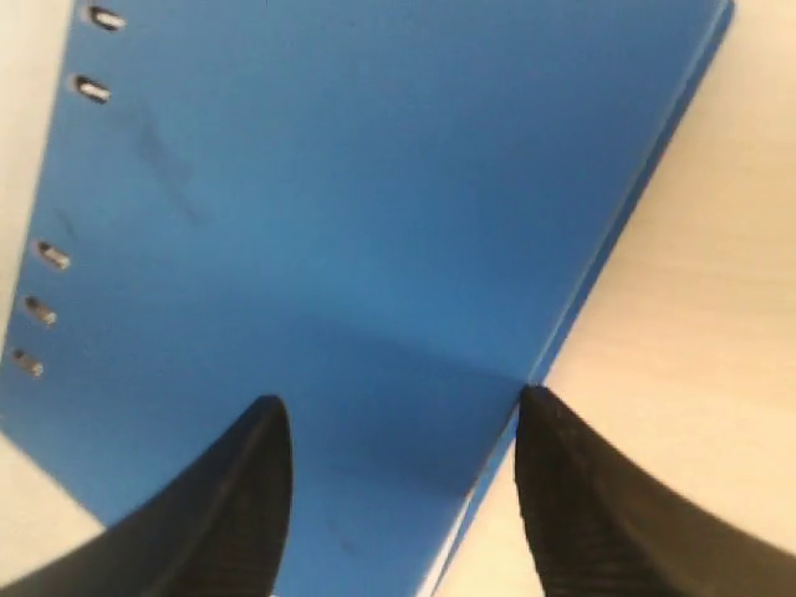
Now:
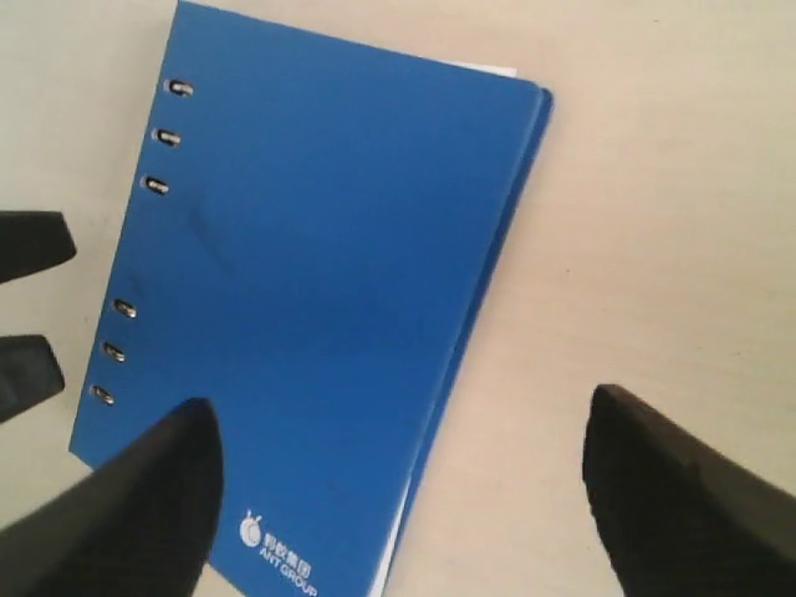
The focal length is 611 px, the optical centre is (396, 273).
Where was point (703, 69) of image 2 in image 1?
out of view
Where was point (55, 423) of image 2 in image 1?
out of view
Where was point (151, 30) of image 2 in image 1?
out of view
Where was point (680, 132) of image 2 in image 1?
out of view
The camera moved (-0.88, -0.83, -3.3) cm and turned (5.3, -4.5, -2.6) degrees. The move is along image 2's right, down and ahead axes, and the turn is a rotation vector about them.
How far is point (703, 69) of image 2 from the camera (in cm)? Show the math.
Match in image 1: out of view, so can't triangulate
Depth by eye ≈ 15.3 cm
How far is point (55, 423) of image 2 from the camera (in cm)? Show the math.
Match in image 1: out of view, so can't triangulate
Depth by eye ≈ 30.7 cm
